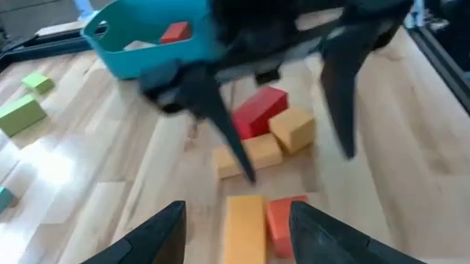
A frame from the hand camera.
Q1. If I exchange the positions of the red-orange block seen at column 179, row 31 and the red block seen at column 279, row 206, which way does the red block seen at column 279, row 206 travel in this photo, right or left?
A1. left

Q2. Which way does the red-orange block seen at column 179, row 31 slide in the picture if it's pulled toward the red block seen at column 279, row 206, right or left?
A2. right

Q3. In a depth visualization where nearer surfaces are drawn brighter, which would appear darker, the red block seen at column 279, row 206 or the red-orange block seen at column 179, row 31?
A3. the red-orange block

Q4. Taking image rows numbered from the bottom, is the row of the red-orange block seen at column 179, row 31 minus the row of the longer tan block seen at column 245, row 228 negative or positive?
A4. positive

